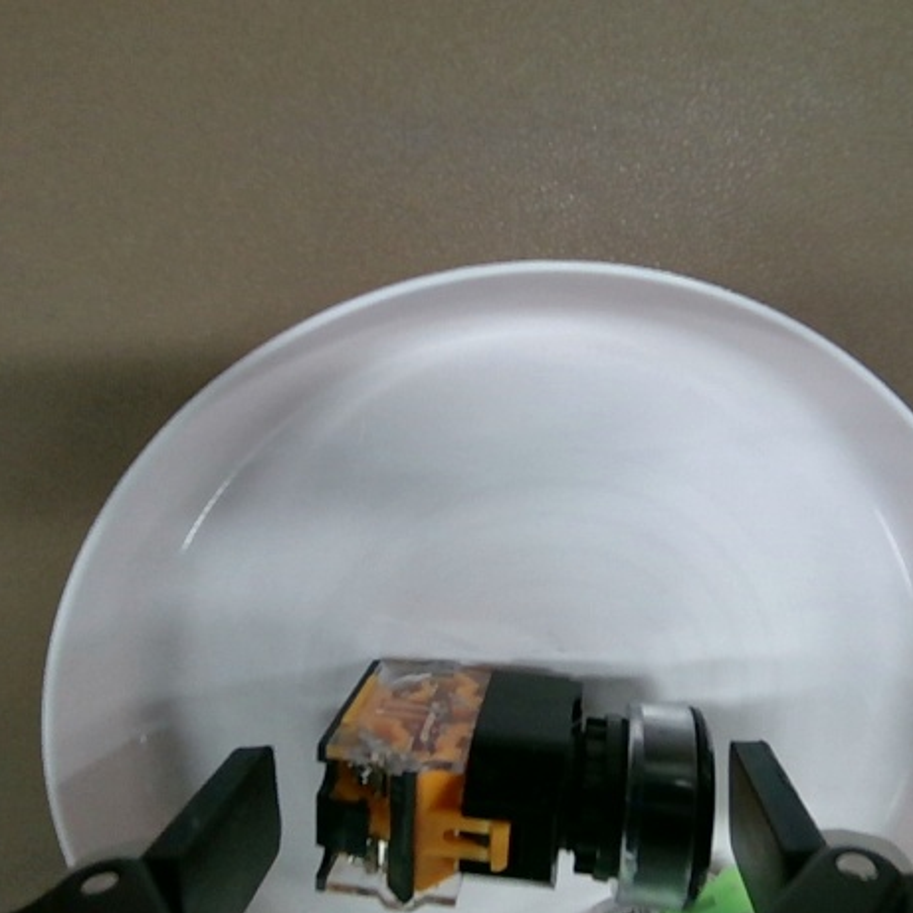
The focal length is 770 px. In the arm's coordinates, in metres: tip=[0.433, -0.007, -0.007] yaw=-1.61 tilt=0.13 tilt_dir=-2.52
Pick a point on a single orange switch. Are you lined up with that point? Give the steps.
Single orange switch: at (507, 785)
Going straight down, the gripper lands at: (502, 757)
Offset right in the image ≈ 0.000 m
Offset up in the image ≈ 0.017 m (as if seen from straight overhead; perspective puts the point's pixel below the landing spot)
Image right, in the arm's axes = (cos(yaw), sin(yaw)) = (cos(-1.61), sin(-1.61)) = (-0.039, -0.999)
Image up, in the arm's axes = (-sin(yaw), cos(yaw)) = (0.999, -0.039)
Move = offset right × image right + offset up × image up = 0.000 × (-0.039, -0.999) + 0.017 × (0.999, -0.039) = (0.017, -0.001) m
Goal = tip + move = (0.433, -0.007) + (0.017, -0.001) = (0.450, -0.008) m
Distance to move = √(0.017² + (-0.001)²) = 0.017 m
Lined up (within 0.02 m)? 0.017 < 0.02, so yes
